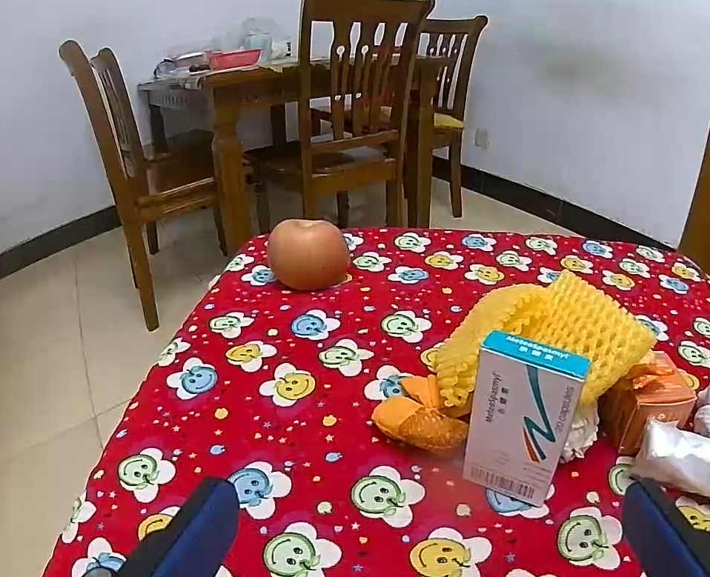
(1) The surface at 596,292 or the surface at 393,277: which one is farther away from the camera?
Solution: The surface at 393,277, I'd say.
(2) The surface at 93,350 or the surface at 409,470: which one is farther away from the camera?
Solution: The surface at 93,350, I'd say.
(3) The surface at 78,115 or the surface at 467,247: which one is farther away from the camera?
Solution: The surface at 78,115, I'd say.
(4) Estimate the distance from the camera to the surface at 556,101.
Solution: Around 174.8 centimetres.
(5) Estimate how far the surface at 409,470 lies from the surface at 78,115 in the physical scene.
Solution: My estimate is 244.4 centimetres.
